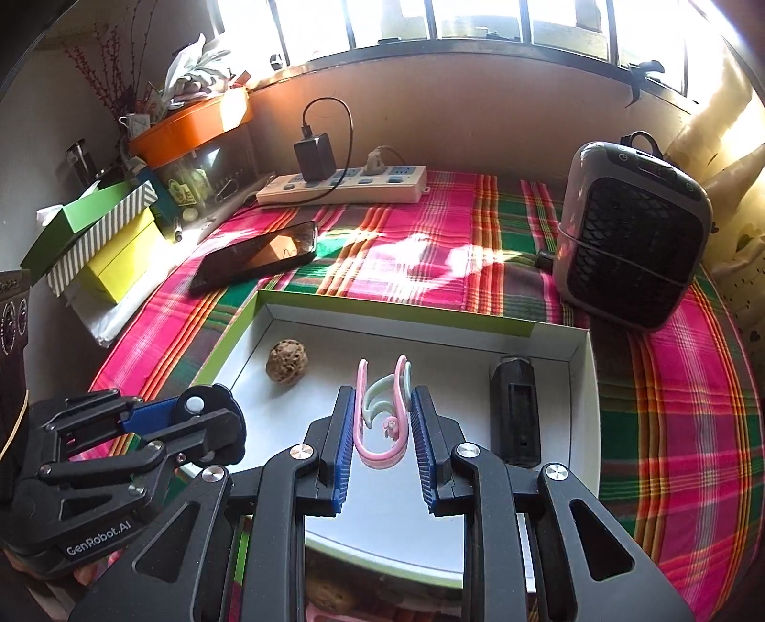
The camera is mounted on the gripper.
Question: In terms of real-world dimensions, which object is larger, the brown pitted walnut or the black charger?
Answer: the black charger

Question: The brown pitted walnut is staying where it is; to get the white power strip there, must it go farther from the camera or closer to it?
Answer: closer

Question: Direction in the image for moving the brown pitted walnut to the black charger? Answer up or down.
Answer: up

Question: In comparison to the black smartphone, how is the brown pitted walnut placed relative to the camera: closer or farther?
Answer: closer

